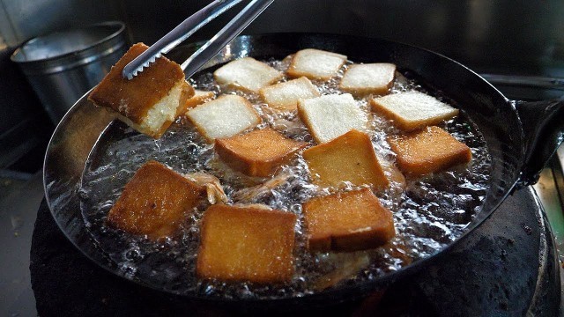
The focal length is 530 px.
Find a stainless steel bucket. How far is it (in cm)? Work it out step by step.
Pixel: (70, 62)
Edges: (32, 85), (124, 31)
Span in pixels = sqrt((124 - 32)^2 + (85 - 31)^2) = 107 px
Actual span: about 16.1 cm
Distance from the camera = focal length * actual span / span in pixels = 530 * 16.1 / 107 = 79.7 cm
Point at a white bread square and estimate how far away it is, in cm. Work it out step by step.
Pixel: (412, 109)
Edges: (372, 106), (457, 114)
Span in pixels = sqrt((457 - 372)^2 + (114 - 106)^2) = 85 px
Actual span: about 8.7 cm
Distance from the camera = focal length * actual span / span in pixels = 530 * 8.7 / 85 = 54.2 cm
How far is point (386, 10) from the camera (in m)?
0.771
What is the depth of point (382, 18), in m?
0.782
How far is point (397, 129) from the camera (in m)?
0.531
